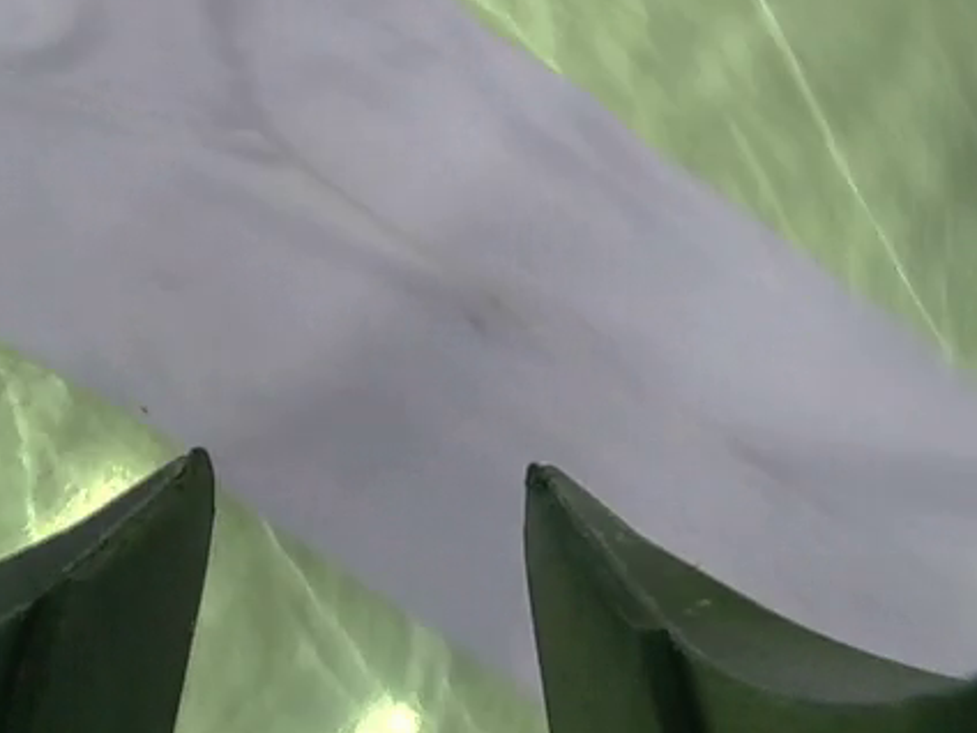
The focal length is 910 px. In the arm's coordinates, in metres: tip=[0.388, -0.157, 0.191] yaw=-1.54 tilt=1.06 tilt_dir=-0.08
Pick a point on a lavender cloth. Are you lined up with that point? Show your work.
Lavender cloth: at (429, 277)
Going straight down, the gripper lands at: (289, 503)
Gap right in the image ≈ 0.050 m
Gap up in the image ≈ 0.086 m
Image right, in the arm's axes = (cos(yaw), sin(yaw)) = (cos(-1.54), sin(-1.54)) = (0.031, -1.000)
Image up, in the arm's axes = (-sin(yaw), cos(yaw)) = (1.000, 0.031)
Move = gap right · image right + gap up · image up = 0.050 · (0.031, -1.000) + 0.086 · (1.000, 0.031) = (0.088, -0.047) m
New position = tip + move = (0.388, -0.157) + (0.088, -0.047) = (0.476, -0.204) m
Length of the move = √(0.088² + (-0.047)²) = 0.100 m
Lined up (within 0.02 m)? 0.100 ≥ 0.02, so no
